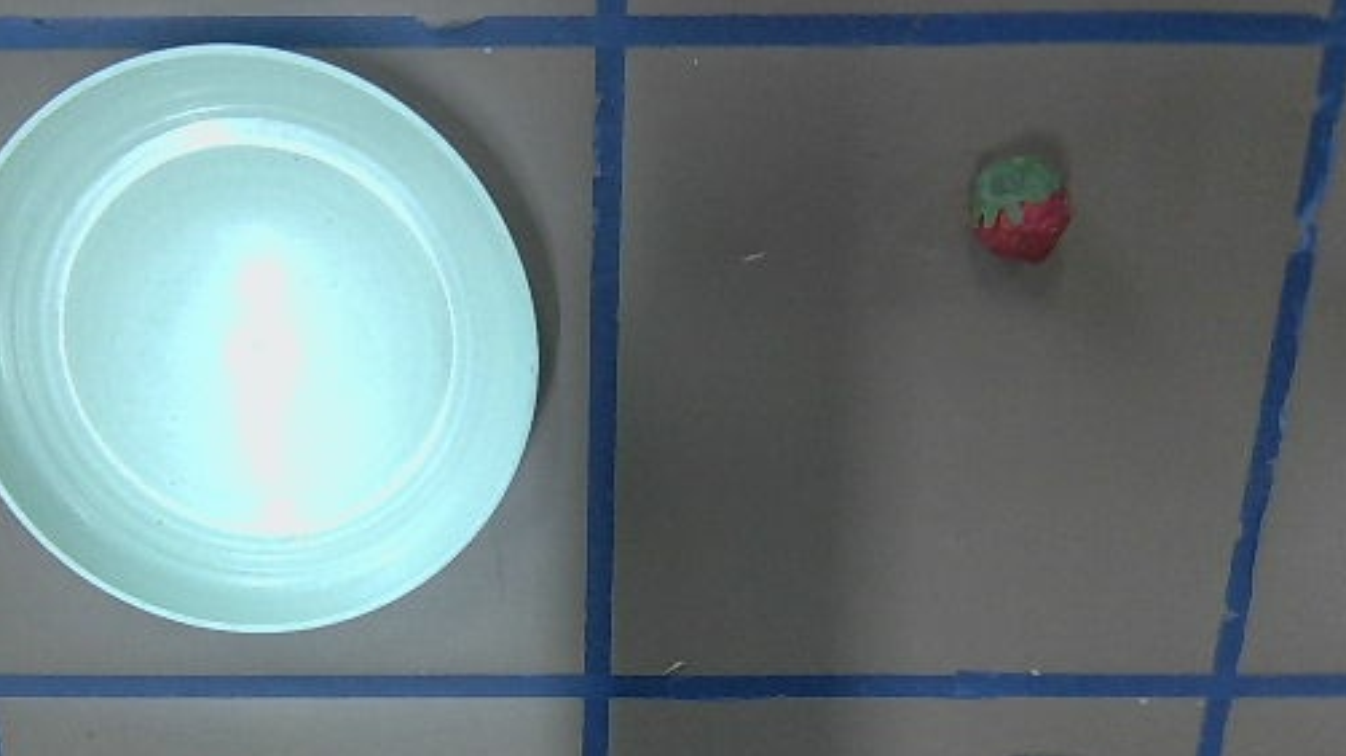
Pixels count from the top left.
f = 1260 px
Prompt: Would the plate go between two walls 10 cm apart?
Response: no

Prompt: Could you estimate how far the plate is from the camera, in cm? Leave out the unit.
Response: 44

